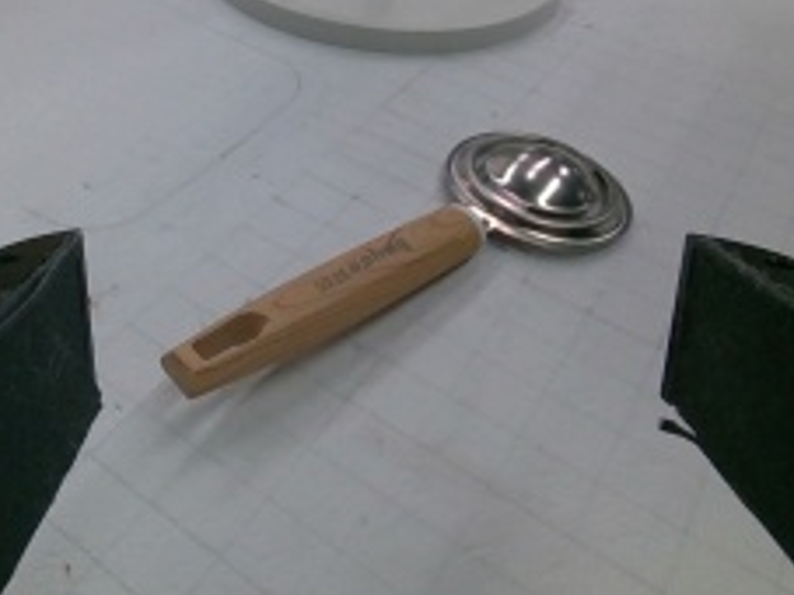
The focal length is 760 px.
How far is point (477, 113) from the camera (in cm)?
34.1
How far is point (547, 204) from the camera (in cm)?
28.7
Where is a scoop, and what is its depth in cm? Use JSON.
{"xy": [536, 194], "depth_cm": 29.1}
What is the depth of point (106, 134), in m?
0.316
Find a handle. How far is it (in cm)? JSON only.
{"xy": [334, 299], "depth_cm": 22.7}
